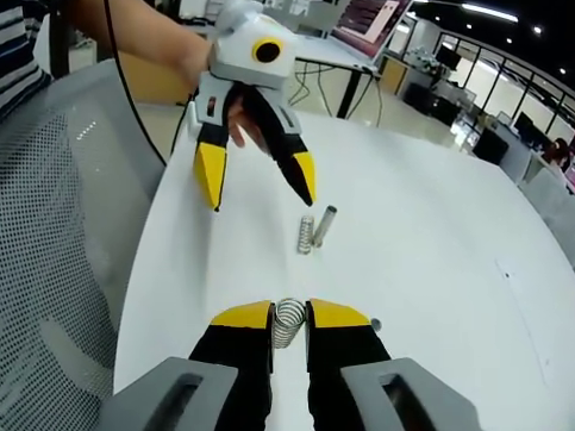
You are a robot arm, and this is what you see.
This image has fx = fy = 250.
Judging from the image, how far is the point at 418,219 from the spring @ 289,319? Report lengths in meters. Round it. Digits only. 0.35
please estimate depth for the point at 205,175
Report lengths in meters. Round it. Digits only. 0.17
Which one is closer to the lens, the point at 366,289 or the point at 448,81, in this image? point at 366,289
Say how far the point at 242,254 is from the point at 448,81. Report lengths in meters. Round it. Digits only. 5.80
